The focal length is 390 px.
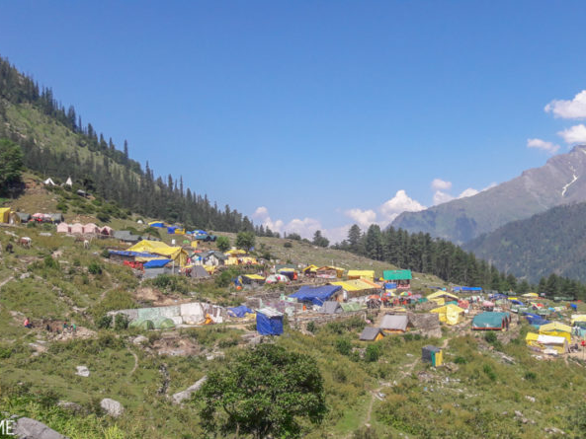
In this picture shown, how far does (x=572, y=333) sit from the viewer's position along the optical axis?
3689 cm

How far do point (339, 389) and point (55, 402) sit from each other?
41.0 ft

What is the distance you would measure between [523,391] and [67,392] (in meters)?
23.6

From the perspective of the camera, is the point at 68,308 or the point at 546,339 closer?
the point at 68,308

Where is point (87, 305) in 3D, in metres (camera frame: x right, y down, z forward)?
(-14.18, 6.01, 28.72)

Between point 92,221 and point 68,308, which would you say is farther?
point 92,221

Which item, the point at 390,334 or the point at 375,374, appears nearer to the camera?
the point at 375,374

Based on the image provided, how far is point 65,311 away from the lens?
87.0 ft

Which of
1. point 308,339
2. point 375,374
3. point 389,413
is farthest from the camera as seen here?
point 308,339

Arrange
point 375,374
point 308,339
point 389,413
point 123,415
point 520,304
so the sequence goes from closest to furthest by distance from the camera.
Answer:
point 123,415 < point 389,413 < point 375,374 < point 308,339 < point 520,304

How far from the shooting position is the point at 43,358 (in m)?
18.8

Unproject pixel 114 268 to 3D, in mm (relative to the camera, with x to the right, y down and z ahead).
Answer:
(-16328, 4585, 37841)

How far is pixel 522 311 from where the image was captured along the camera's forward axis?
4897cm

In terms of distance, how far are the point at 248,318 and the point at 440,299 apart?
91.0 ft

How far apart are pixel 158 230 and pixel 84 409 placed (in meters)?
66.2

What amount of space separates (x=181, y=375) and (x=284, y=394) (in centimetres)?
925

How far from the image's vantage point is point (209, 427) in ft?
44.2

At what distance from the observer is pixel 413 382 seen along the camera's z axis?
22.4 meters

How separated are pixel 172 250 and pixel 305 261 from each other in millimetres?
30183

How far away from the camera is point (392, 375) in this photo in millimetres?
23577

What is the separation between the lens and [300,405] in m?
12.8

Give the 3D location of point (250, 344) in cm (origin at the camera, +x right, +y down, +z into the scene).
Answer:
(-262, 798, 2532)

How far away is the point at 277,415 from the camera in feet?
40.0
